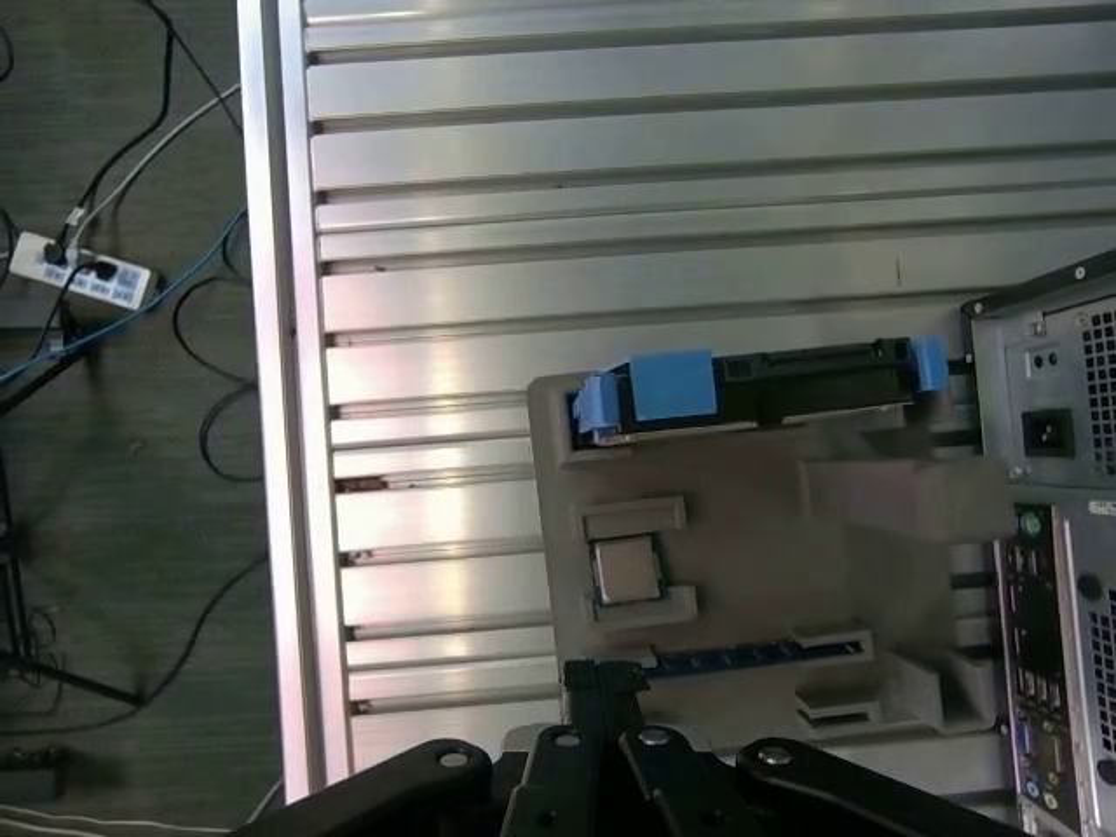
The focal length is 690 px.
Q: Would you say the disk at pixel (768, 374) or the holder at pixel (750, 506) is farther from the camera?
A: Probably the holder.
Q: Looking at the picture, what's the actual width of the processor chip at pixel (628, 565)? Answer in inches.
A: The processor chip at pixel (628, 565): about 1.3 in.
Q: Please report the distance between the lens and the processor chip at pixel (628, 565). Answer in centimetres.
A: Approximately 36.0 cm.
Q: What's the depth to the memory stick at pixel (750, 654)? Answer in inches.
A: Roughly 14.1 in from the viewpoint.
